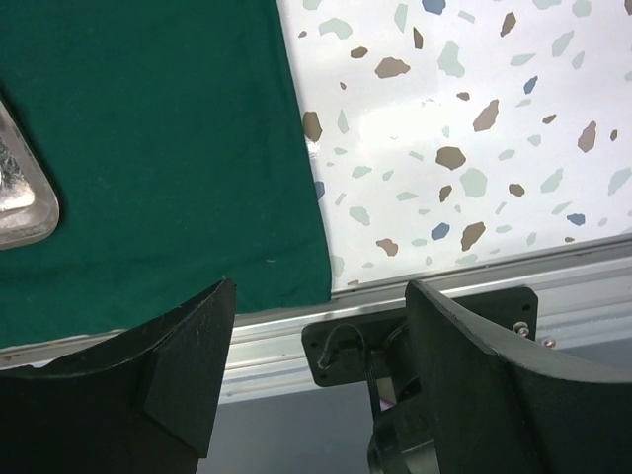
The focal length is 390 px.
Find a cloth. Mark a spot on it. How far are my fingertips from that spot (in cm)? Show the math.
Where the fingertips would meet: at (320, 290), depth ≈ 14.9 cm
Cloth: at (154, 109), depth ≈ 24.5 cm
Ahead = object depth - fingertip depth = 24.5 - 14.9 = 9.6 cm
Right of the fingertips ≈ -10.6 cm
Down from the fingertips ≈ -10.3 cm
Total distance = √(ahead² + right² + down²) = √(9.6² + (-10.6)² + (-10.3)²) = 17.6 cm
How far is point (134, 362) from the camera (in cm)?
7.2
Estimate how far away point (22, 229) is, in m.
0.28
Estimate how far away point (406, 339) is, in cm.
31.2
